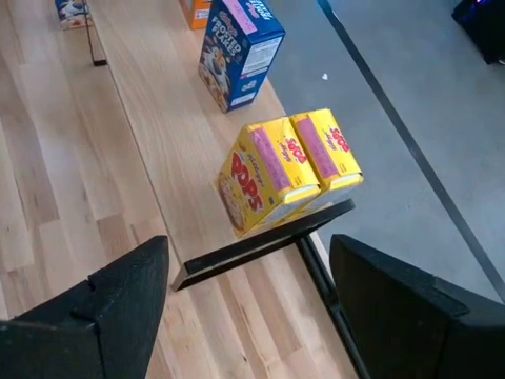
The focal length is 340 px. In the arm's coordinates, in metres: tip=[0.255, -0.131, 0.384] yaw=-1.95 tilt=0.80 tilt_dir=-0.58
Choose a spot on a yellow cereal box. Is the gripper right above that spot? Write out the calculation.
Yellow cereal box: pixel (267, 180)
Going straight down, the gripper lands at: (170, 320)
Gap right in the image ≈ 0.055 m
Gap up in the image ≈ 0.093 m
Image right, in the arm's axes = (cos(yaw), sin(yaw)) = (cos(-1.95), sin(-1.95)) = (-0.370, -0.929)
Image up, in the arm's axes = (-sin(yaw), cos(yaw)) = (0.929, -0.370)
Move = gap right × image right + gap up × image up = 0.055 × (-0.370, -0.929) + 0.093 × (0.929, -0.370) = (0.066, -0.086) m
Target = tip + move = (0.255, -0.131) + (0.066, -0.086) = (0.321, -0.217) m
Distance to move = √(0.066² + (-0.086)²) = 0.108 m
Lined up (within 0.02 m)? 0.108 ≥ 0.02, so no
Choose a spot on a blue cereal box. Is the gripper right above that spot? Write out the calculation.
Blue cereal box: pixel (243, 30)
Going straight down, the gripper lands at: (170, 320)
Gap right in the image ≈ 0.035 m
Gap up in the image ≈ 0.241 m
Image right, in the arm's axes = (cos(yaw), sin(yaw)) = (cos(-1.95), sin(-1.95)) = (-0.370, -0.929)
Image up, in the arm's axes = (-sin(yaw), cos(yaw)) = (0.929, -0.370)
Move = gap right × image right + gap up × image up = 0.035 × (-0.370, -0.929) + 0.241 × (0.929, -0.370) = (0.211, -0.122) m
Target = tip + move = (0.255, -0.131) + (0.211, -0.122) = (0.466, -0.253) m
Distance to move = √(0.211² + (-0.122)²) = 0.244 m
Lined up (within 0.02 m)? 0.244 ≥ 0.02, so no
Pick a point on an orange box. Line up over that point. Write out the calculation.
Orange box: pixel (195, 19)
Going straight down, the gripper lands at: (170, 320)
Gap right in the image ≈ -0.002 m
Gap up in the image ≈ 0.364 m
Image right, in the arm's axes = (cos(yaw), sin(yaw)) = (cos(-1.95), sin(-1.95)) = (-0.370, -0.929)
Image up, in the arm's axes = (-sin(yaw), cos(yaw)) = (0.929, -0.370)
Move = gap right × image right + gap up × image up = -0.002 × (-0.370, -0.929) + 0.364 × (0.929, -0.370) = (0.339, -0.133) m
Target = tip + move = (0.255, -0.131) + (0.339, -0.133) = (0.594, -0.264) m
Distance to move = √(0.339² + (-0.133)²) = 0.364 m
Lined up already (within 0.02 m)? 0.364 ≥ 0.02, so no
